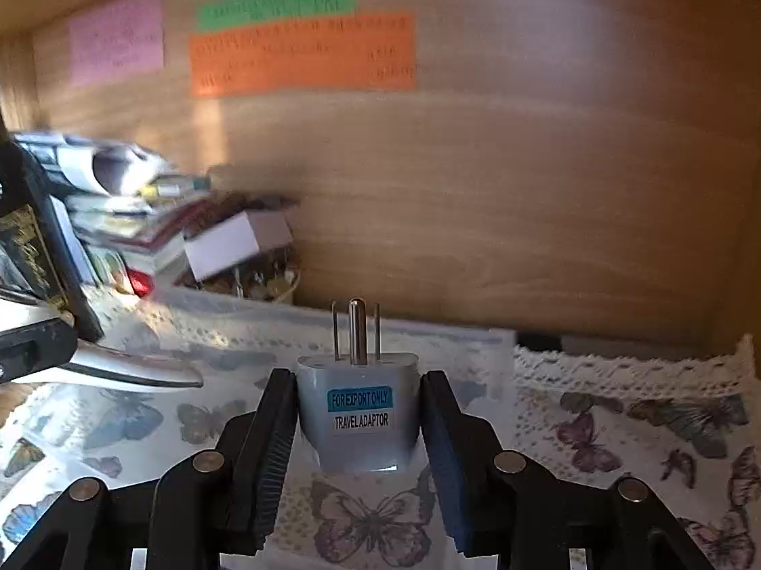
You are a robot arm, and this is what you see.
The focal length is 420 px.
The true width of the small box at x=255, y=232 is 1.4 inches.
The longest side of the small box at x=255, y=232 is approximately 3.7 inches.
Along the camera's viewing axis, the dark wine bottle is 9.2 inches out.
